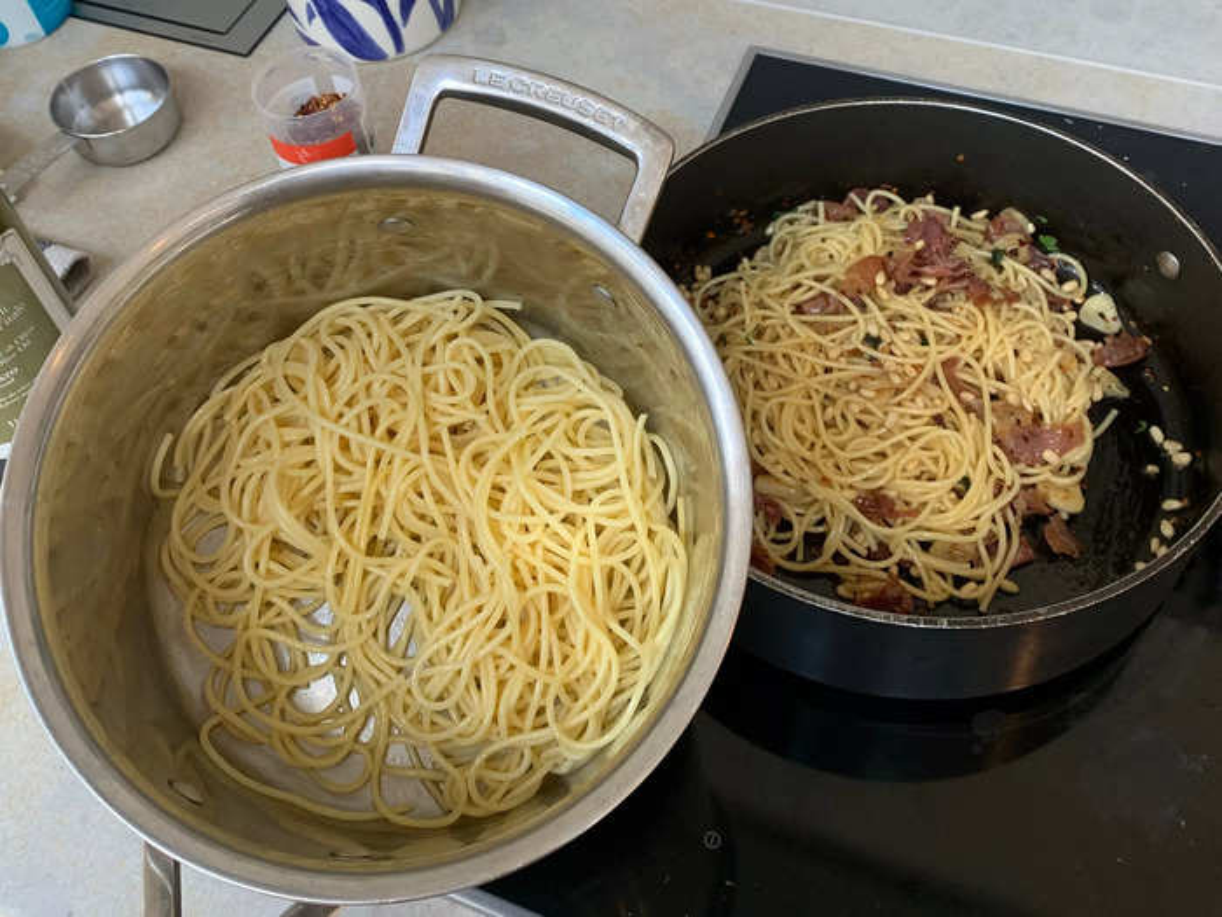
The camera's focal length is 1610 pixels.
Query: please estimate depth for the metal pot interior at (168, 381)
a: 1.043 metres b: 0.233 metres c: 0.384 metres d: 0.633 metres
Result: d
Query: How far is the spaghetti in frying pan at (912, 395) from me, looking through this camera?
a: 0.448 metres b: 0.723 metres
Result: b
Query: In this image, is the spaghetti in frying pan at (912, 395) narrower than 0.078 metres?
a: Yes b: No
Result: b
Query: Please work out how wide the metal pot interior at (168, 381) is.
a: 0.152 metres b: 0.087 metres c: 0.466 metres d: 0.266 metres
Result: d
